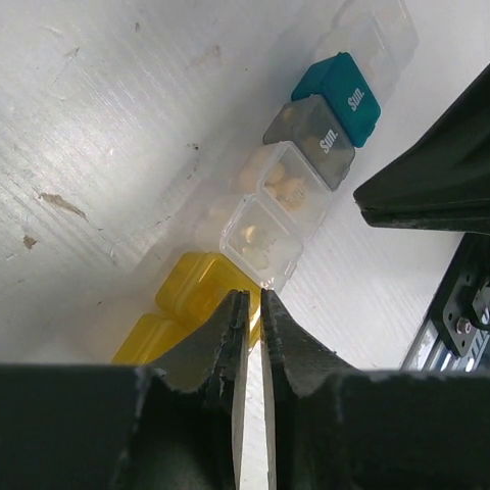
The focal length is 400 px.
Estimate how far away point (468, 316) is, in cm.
33.5
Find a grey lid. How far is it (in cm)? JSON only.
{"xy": [311, 138], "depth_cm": 17.5}
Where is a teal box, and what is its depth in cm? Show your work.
Pixel: (342, 94)
Edge pixels: (309, 68), (378, 119)
Apparent span = sqrt((378 - 309)**2 + (119 - 68)**2) = 86 px
Actual span ~ 4.3 cm
Depth = focal length * actual span / apparent span = 400 * 4.3 / 86 = 20.0 cm
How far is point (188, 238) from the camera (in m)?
0.166
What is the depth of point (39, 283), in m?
0.132
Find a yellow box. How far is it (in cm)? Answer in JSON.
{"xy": [193, 291], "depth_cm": 14.3}
